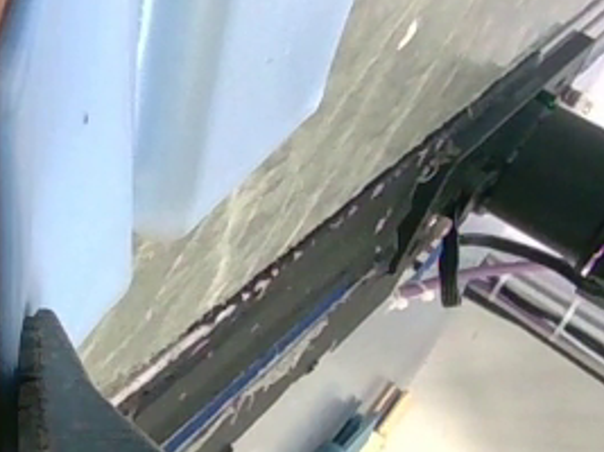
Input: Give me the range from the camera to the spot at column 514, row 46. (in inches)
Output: 18.3 in from the camera.
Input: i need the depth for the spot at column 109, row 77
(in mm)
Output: The spot at column 109, row 77 sits about 142 mm away.
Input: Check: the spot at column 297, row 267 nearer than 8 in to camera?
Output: no
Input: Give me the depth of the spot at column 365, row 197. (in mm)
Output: 384 mm from the camera.
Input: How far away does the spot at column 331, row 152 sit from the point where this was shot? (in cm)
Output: Its depth is about 31.1 cm.
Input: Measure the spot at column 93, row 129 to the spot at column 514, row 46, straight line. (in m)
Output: That's roughly 0.351 m.
